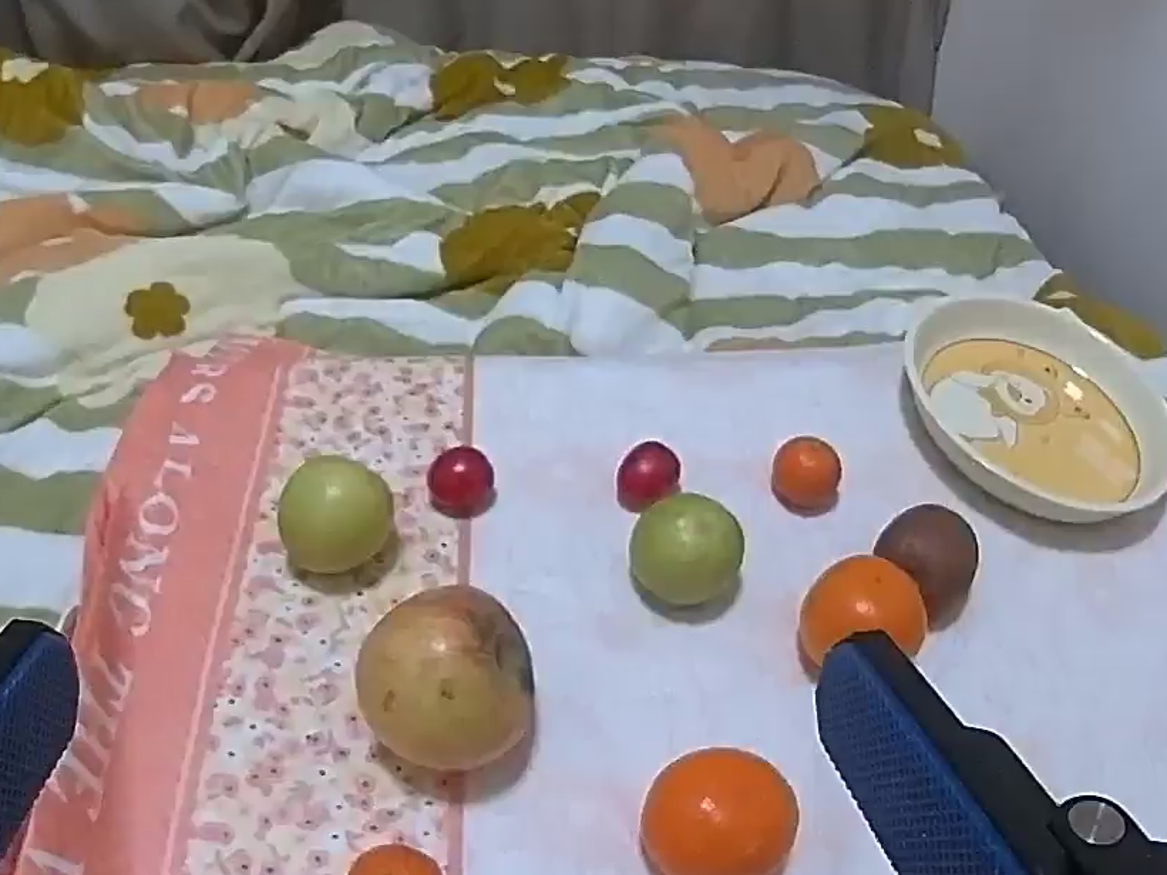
Toward which side of the frame must the big yellow-tan round fruit at (446, 689) be moved to get to the cream plate at (1031, 400)? Select left or right.
1) right 2) left
1
is the green fruit at (683, 541) more than 40 mm across
1) Yes 2) No
1
Someone wants to drag the green fruit at (683, 541) to the big yellow-tan round fruit at (446, 689). Do they drag it right or left in the picture?
1) right 2) left
2
Would you say the big yellow-tan round fruit at (446, 689) is wider than 100 mm?
1) No 2) Yes
1
In this wrist-camera image, is the cream plate at (1031, 400) farther from the camera than the big yellow-tan round fruit at (446, 689) or closer to it?
1) farther 2) closer
1
Using the cream plate at (1031, 400) as the anchor, which vertical direction in the image is the big yellow-tan round fruit at (446, 689)? Select up or down.
1) up 2) down
2
